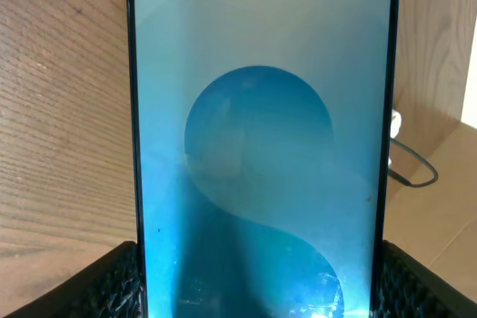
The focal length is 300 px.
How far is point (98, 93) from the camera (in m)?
0.183
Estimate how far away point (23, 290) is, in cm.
23.4
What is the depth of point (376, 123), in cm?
8.3
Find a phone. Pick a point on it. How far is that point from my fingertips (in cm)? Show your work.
Where the fingertips would meet: pixel (259, 259), depth ≈ 9.5 cm
Phone: pixel (263, 64), depth ≈ 7.9 cm
Forward = object depth − fingertip depth = 7.9 − 9.5 = -1.6 cm
Right of the fingertips ≈ 0.1 cm
Down from the fingertips ≈ -5.8 cm
Total distance = √(forward² + right² + down²) = √((-1.6)² + 0.1² + (-5.8)²) = 6.0 cm
